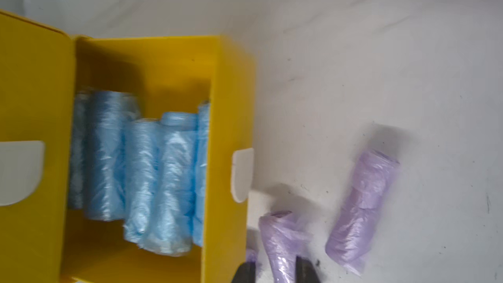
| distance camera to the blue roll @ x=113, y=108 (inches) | 9 |
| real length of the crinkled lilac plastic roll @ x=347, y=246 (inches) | 4 |
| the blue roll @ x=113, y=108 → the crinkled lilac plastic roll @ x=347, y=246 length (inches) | 10 |
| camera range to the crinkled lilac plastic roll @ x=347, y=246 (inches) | 10 |
